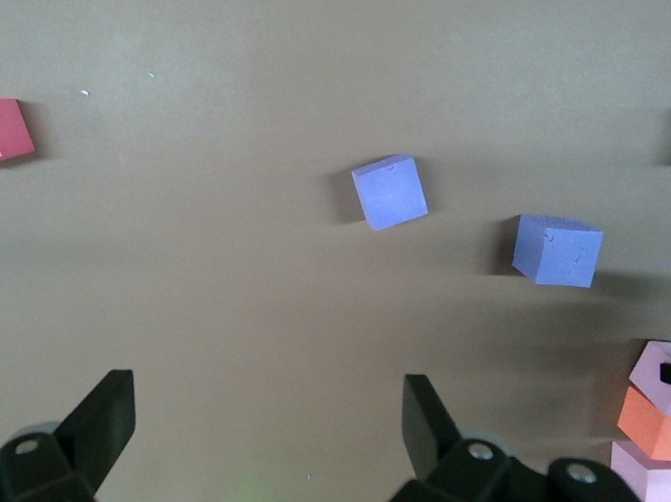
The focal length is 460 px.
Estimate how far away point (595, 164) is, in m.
0.511
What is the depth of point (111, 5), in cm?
47.6
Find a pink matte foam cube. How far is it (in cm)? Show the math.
Location: (645, 375)
Edge pixels: (650, 341), (650, 400)
Size in the image = 400 − 341 = 59 px
Physical size ≈ 7.0 cm
Distance from the camera = focal length × physical size / size in the image = 460 × 7.0 / 59 = 54.6 cm
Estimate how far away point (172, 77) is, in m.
0.493
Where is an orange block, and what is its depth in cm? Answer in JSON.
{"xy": [643, 422], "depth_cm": 54.6}
